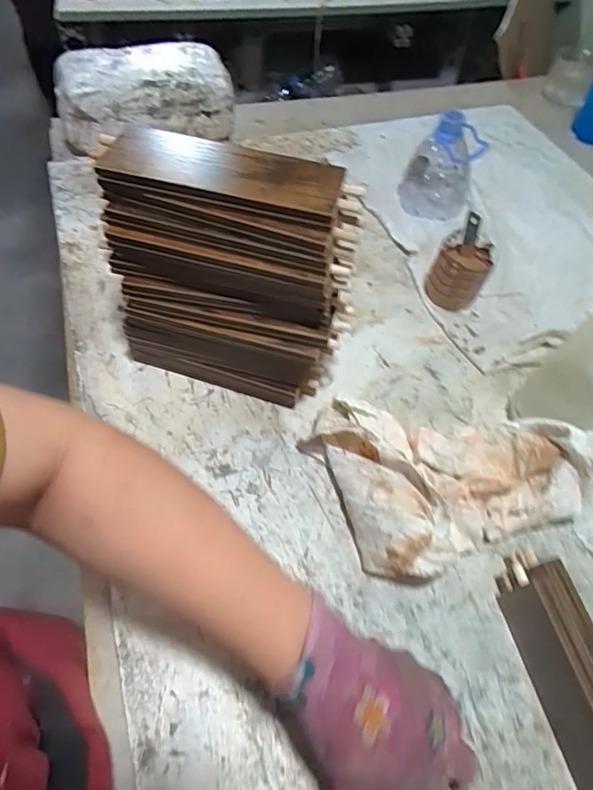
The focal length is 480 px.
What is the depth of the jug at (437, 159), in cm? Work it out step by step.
Opposite edges: (462, 112), (417, 217)
Physical span across the view ≈ 16.1 cm
Span in pixels = √((462 − 417)² + (217 − 112)²) = 114 px
Distance from the camera = focal length × physical span / span in pixels = 480 × 16.1 / 114 = 67.8 cm
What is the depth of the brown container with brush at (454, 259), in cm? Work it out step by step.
Opposite edges: (481, 217), (433, 303)
Physical span across the view ≈ 11.9 cm
Span in pixels = √((481 − 433)² + (303 − 217)²) = 98 px
Distance from the camera = focal length × physical span / span in pixels = 480 × 11.9 / 98 = 58.3 cm
